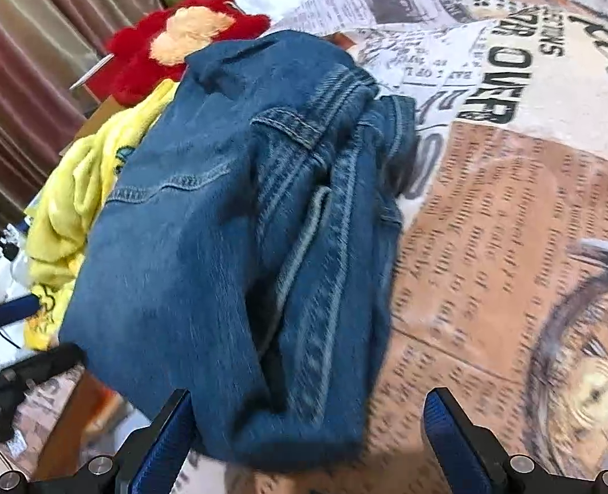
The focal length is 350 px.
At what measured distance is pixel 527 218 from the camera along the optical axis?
16.9cm

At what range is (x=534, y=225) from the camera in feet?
0.541

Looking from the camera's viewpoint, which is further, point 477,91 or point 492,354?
point 477,91

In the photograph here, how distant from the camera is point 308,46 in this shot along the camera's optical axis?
0.193 m

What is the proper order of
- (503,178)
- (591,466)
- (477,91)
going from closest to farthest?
(591,466)
(503,178)
(477,91)

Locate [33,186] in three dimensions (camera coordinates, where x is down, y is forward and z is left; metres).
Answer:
(-0.359, 1.361, 1.338)

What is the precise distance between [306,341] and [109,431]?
0.611ft

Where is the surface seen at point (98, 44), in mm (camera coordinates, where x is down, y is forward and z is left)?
(-1025, 1289, 982)

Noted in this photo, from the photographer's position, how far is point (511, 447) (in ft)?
0.345

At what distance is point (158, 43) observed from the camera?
486 mm

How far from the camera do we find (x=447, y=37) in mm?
282

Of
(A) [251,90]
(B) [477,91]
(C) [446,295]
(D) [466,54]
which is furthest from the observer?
(D) [466,54]

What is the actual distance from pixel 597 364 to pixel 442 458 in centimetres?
9.7

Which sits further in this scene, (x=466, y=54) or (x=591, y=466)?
(x=466, y=54)

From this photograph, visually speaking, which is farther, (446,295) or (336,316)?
(446,295)

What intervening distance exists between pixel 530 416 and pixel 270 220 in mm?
135

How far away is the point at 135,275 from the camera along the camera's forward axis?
0.544ft

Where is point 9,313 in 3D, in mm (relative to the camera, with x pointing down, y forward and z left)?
(40, 192, 221)

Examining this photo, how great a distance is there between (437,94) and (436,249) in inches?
6.24

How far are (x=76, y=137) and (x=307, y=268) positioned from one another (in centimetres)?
74.3

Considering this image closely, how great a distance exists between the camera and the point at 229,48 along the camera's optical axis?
0.230m

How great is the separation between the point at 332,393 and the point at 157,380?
7.2cm

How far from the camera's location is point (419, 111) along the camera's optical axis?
25.7 cm
